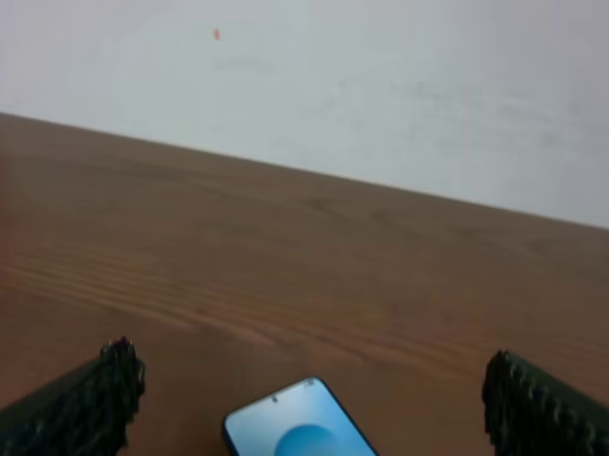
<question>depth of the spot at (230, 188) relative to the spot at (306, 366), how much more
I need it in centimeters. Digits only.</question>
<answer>23.1</answer>
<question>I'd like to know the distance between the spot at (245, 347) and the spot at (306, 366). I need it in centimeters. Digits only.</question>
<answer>4.9</answer>
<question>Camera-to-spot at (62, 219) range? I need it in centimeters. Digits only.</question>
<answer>42.3</answer>
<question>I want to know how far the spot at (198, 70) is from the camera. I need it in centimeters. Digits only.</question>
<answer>56.7</answer>
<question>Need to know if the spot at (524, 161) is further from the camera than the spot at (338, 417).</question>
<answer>Yes</answer>
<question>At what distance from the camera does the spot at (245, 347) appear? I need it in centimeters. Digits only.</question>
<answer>31.6</answer>
